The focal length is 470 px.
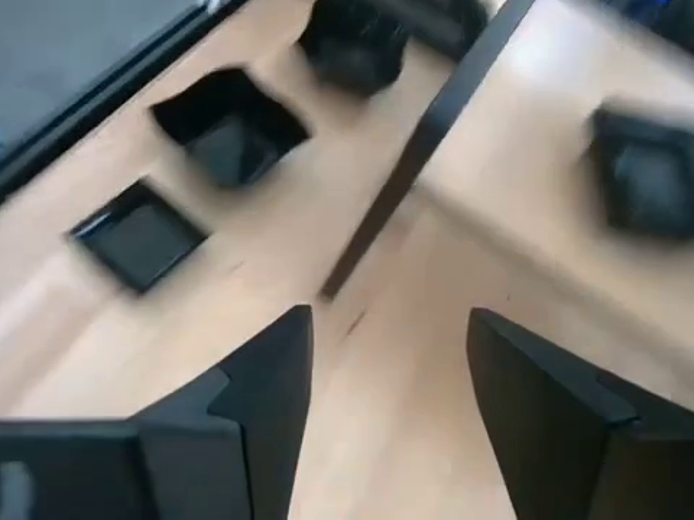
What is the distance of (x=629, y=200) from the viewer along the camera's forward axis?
7.64 inches

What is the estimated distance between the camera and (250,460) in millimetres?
63

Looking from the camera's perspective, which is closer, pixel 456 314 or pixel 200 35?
pixel 456 314

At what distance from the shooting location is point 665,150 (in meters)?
0.214

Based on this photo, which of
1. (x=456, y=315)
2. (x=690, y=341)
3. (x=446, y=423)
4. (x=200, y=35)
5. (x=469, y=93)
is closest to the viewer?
(x=469, y=93)

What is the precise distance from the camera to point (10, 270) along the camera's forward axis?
27.5 cm

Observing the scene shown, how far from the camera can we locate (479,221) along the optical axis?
19.8 cm

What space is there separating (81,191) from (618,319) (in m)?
0.315

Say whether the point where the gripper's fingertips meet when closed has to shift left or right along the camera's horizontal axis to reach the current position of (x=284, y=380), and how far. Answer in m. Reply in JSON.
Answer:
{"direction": "left", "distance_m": 0.020}

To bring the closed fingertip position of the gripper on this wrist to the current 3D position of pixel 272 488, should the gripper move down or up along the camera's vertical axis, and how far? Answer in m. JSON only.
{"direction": "down", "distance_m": 0.019}

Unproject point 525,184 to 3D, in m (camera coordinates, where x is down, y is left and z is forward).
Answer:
(-0.034, -0.079, 0.211)

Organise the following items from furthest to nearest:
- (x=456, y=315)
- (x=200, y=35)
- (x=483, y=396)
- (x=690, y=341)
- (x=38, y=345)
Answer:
(x=200, y=35) → (x=456, y=315) → (x=38, y=345) → (x=690, y=341) → (x=483, y=396)

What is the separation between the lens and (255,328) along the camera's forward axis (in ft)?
0.969

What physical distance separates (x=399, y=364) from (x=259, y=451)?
250 mm

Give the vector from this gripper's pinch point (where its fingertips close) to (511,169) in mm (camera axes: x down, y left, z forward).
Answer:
(-59, -64, 103)

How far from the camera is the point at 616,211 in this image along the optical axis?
0.196 m

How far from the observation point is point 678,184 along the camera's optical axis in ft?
0.678

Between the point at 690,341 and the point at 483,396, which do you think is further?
the point at 690,341

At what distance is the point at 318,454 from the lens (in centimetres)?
27.2

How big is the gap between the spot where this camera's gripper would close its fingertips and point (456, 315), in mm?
236

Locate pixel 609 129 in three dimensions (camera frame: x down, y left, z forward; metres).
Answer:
(-0.058, -0.116, 0.208)

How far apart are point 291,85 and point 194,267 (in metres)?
0.182

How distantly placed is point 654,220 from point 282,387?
0.184 meters

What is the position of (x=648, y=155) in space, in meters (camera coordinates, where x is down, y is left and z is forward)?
(-0.047, -0.135, 0.211)

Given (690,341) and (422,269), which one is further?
(422,269)

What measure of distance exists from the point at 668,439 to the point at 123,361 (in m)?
0.274

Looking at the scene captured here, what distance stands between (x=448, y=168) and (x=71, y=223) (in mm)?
237
